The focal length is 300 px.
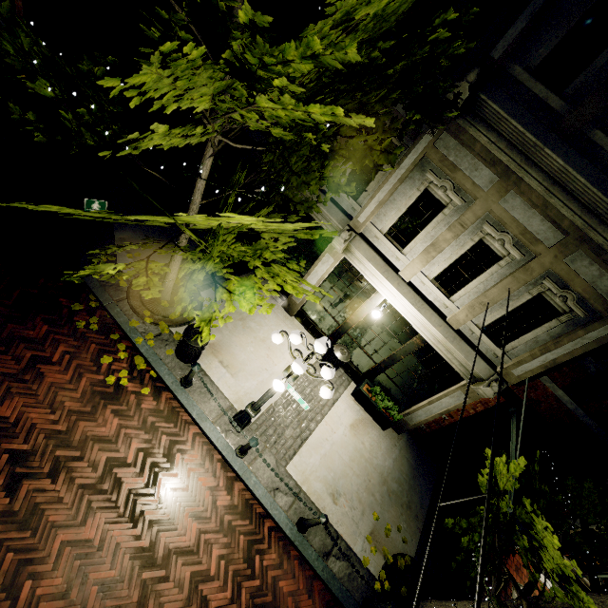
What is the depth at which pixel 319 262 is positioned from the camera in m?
8.77

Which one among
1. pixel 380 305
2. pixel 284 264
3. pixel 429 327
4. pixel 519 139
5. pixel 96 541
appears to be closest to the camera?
pixel 96 541

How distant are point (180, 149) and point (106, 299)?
6.25 m

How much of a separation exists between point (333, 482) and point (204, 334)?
5.44 m

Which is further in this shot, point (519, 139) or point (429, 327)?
point (429, 327)

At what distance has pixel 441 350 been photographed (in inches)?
301

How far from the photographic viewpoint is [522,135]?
17.3 feet

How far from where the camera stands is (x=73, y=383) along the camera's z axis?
6.06 metres

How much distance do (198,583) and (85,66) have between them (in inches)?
318

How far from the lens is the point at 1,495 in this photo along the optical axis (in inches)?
185

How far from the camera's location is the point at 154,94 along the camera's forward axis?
2.40 meters

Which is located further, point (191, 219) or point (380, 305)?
point (380, 305)

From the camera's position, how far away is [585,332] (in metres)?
5.95

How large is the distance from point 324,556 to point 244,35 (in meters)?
8.40

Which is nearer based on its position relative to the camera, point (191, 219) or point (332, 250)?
point (191, 219)

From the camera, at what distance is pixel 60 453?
5.34m

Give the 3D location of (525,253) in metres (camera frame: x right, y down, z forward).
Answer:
(4.51, -1.03, 6.18)

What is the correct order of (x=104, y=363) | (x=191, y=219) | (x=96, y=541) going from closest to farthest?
(x=191, y=219) → (x=96, y=541) → (x=104, y=363)

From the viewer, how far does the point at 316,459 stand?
7.59m

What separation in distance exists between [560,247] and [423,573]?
6122 mm

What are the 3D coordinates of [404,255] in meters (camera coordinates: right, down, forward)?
(2.47, -1.21, 7.50)

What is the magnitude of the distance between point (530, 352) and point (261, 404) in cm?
594

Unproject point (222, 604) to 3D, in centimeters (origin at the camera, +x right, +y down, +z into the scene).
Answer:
(-140, 519, 525)
